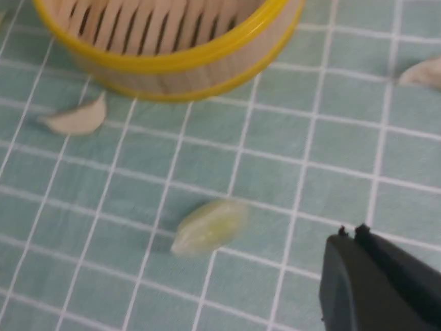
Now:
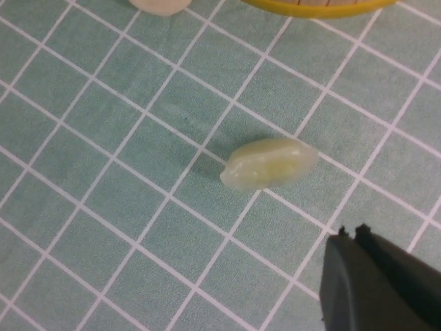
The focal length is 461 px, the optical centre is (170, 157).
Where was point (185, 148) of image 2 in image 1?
[140, 233]
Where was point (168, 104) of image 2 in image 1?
[115, 201]
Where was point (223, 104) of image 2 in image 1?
[160, 187]
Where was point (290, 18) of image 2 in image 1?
[192, 102]
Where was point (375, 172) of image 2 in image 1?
[306, 204]
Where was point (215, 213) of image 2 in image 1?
[182, 283]
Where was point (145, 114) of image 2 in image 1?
[97, 216]
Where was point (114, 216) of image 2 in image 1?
[96, 315]
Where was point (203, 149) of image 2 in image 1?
[156, 229]
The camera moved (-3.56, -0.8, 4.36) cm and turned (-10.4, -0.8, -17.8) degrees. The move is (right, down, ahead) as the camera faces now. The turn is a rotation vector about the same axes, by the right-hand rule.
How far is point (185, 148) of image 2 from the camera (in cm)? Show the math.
Match in image 1: (140, 233)
Lens distortion: small
With the camera's turn undone = (140, 233) rotated by (10.4, 0.8, 17.8) degrees = (138, 138)
Shift in x = 138 - 185 = -47 px
Pixels from centre = 138 - 170 = -32 px
Depth = (focal length · move right - pixels from centre · move ahead) / shift = (461 · (-3.56) - (-32) · 4.36) / (-47) = (-1641.16 - (-139.52)) / (-47) = -1501.64 / (-47) = 31.9 cm
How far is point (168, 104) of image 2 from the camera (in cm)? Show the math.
Match in image 1: (115, 201)
Lens distortion: small
With the camera's turn undone = (115, 201) rotated by (10.4, 0.8, 17.8) degrees = (123, 100)
Shift in x = 123 - 168 = -45 px
Pixels from centre = 123 - 170 = -47 px
Depth = (focal length · move right - pixels from centre · move ahead) / shift = (461 · (-3.56) - (-47) · 4.36) / (-45) = (-1641.16 - (-204.92)) / (-45) = -1436.24 / (-45) = 31.9 cm
